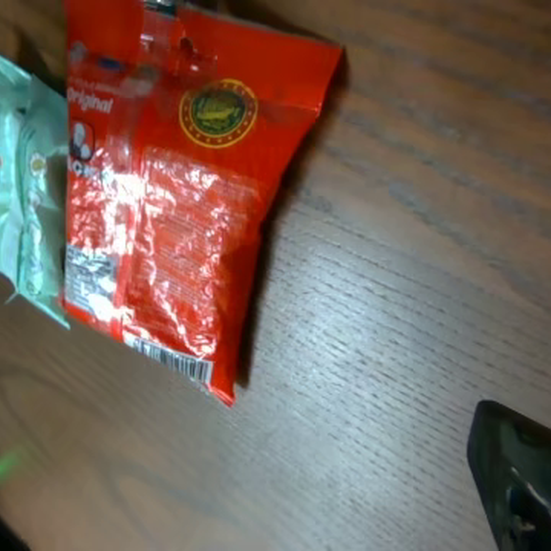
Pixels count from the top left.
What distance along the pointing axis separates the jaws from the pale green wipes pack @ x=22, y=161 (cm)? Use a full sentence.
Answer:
The approach depth from the fingertips to the pale green wipes pack @ x=22, y=161 is about 16.8 centimeters.
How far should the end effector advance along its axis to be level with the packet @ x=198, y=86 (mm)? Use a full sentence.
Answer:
Along where the gripper points, the separation between its tips and the packet @ x=198, y=86 is 128 millimeters.
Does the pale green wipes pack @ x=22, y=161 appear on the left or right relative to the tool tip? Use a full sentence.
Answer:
Relative to the end effector, the pale green wipes pack @ x=22, y=161 falls on the left.
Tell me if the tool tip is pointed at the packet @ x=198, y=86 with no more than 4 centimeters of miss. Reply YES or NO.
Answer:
NO
